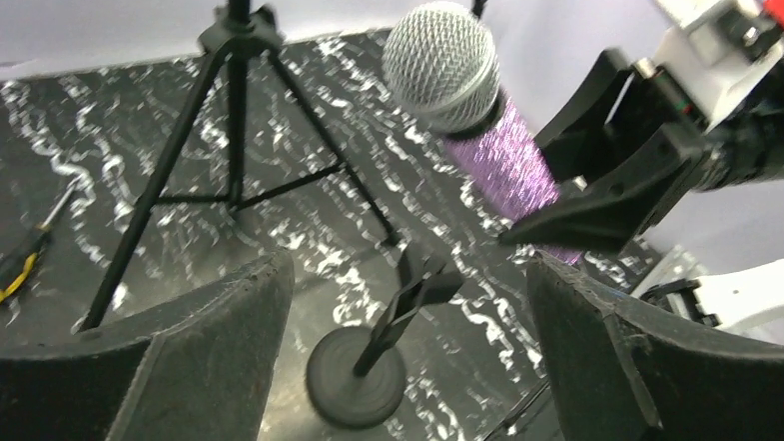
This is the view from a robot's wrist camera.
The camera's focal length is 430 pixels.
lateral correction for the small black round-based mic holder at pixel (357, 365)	Left
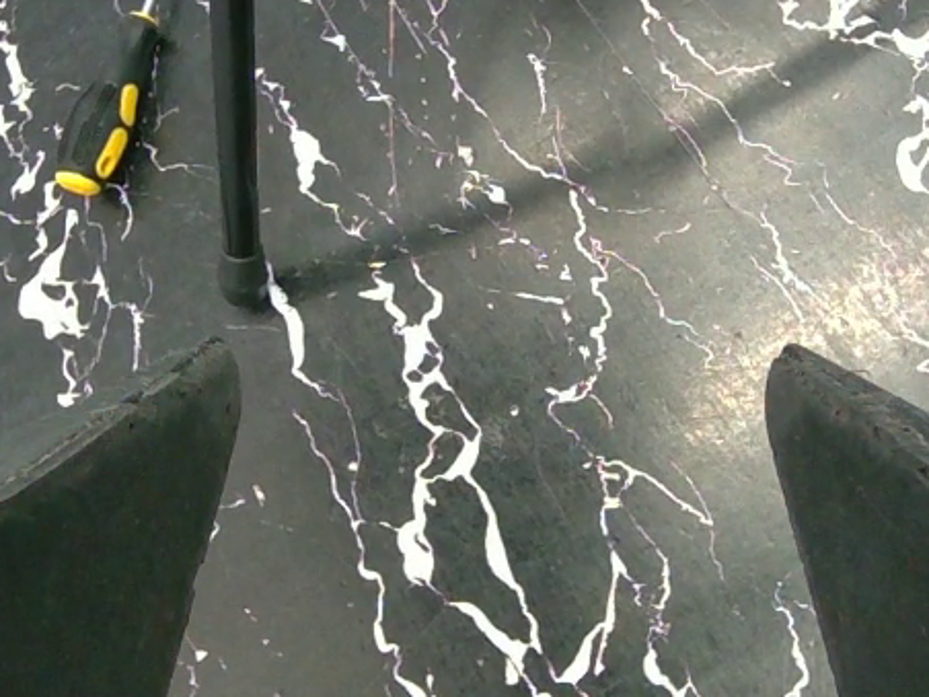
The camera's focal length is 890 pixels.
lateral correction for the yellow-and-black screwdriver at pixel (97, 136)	Left
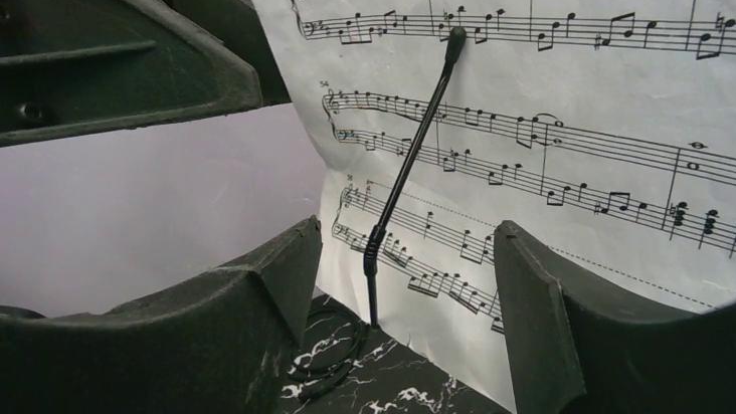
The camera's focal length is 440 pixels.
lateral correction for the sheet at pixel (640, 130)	Right
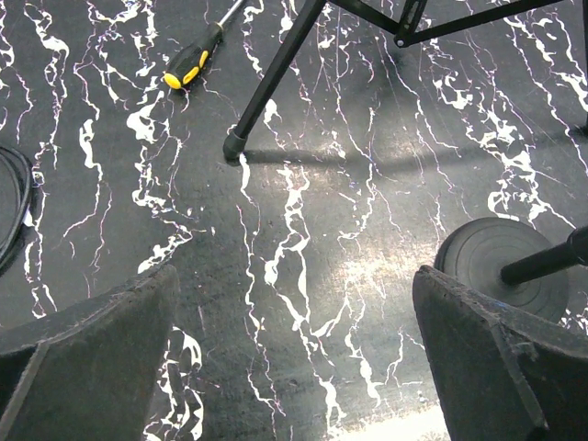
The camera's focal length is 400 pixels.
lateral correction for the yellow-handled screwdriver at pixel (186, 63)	Left
